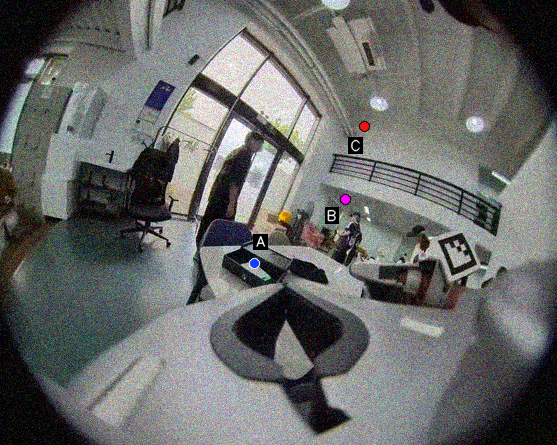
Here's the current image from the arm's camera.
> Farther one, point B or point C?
Point B.
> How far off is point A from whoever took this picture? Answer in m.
About 0.6 meters.
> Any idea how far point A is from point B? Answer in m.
About 5.6 meters.
